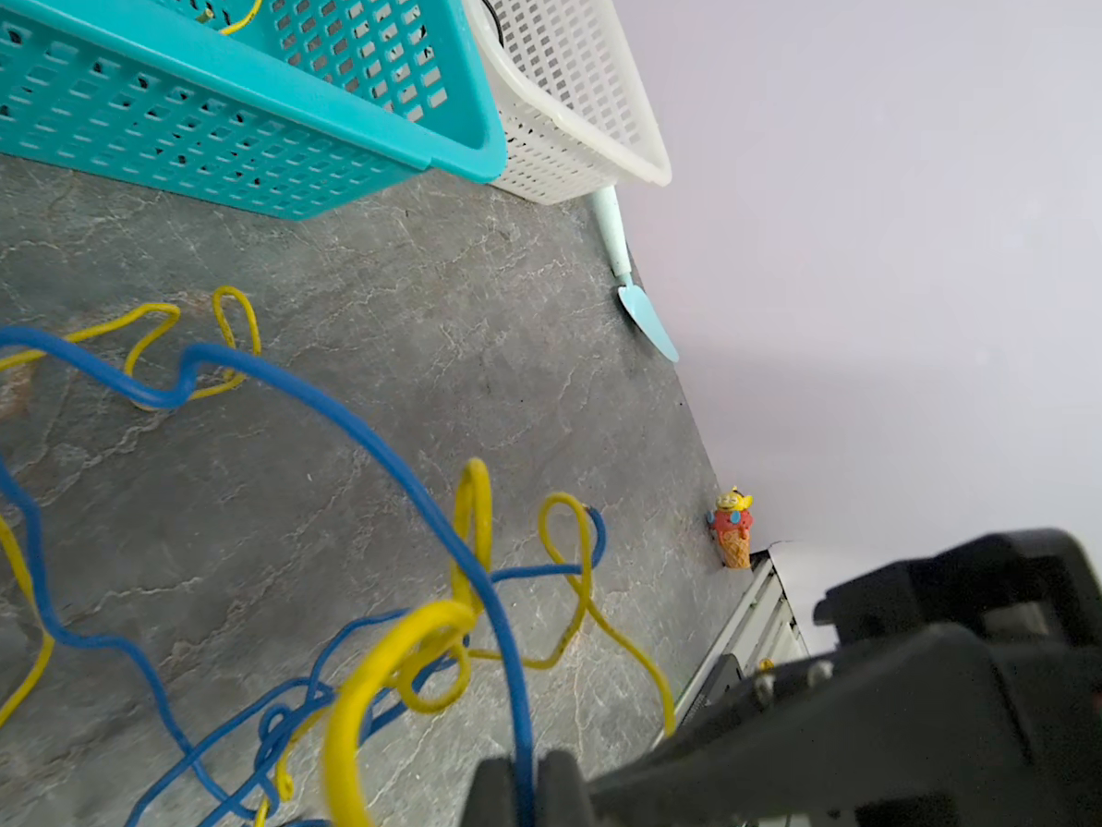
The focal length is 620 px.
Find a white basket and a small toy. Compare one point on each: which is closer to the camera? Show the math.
White basket: pixel (584, 134), depth ≈ 37.6 cm
Small toy: pixel (732, 523), depth ≈ 59.4 cm
Depths: 37.6 < 59.4
Closer: white basket
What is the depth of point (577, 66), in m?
0.54
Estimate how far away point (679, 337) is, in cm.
74.0
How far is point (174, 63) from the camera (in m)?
0.16
